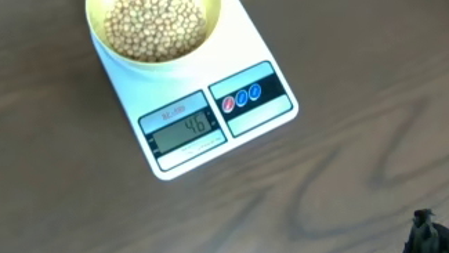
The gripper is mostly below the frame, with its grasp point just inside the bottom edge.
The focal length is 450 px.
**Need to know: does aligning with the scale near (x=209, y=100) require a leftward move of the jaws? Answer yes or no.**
No

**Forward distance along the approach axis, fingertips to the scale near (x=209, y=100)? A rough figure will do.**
31 cm

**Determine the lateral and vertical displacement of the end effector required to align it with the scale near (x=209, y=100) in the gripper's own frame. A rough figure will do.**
Right by 1 cm; down by 12 cm

